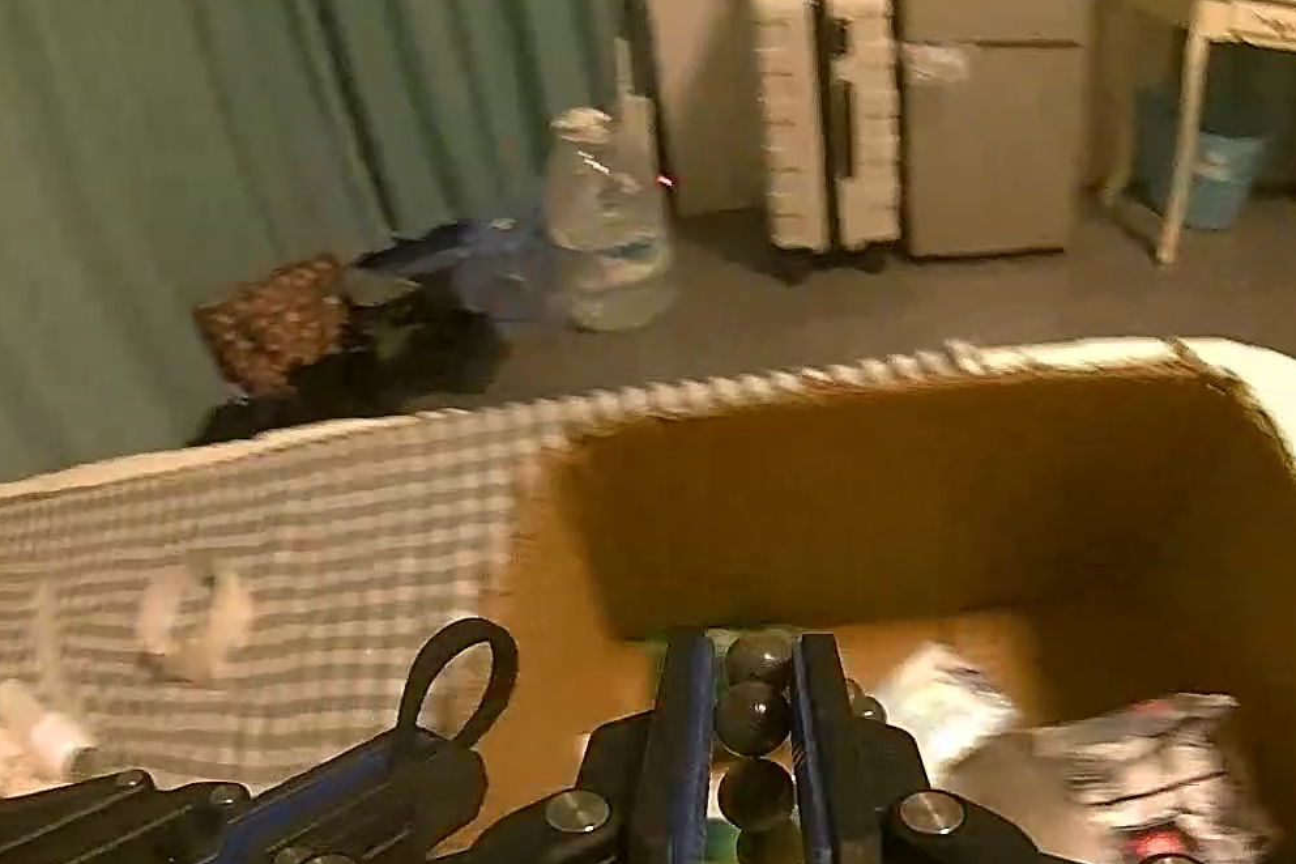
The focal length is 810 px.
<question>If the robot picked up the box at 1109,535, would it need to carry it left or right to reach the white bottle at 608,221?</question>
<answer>left</answer>
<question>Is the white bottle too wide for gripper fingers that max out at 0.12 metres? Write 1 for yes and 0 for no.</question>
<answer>1</answer>
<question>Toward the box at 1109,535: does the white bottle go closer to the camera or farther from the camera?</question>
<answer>closer</answer>
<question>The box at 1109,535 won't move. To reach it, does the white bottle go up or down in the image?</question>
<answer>down</answer>
